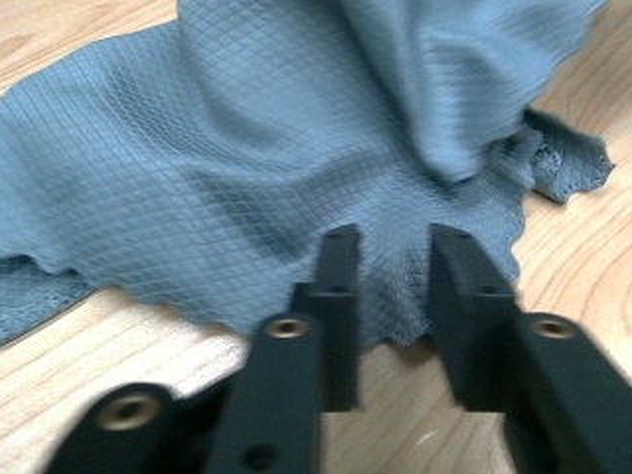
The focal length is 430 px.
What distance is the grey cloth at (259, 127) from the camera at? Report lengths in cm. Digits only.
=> 10.9
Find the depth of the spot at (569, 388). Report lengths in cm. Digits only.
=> 5.1
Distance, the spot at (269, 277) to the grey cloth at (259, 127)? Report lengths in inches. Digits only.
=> 1.5
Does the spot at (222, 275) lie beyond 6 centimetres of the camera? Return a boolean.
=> True
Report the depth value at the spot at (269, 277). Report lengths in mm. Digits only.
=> 96
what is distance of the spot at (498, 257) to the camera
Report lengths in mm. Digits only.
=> 99
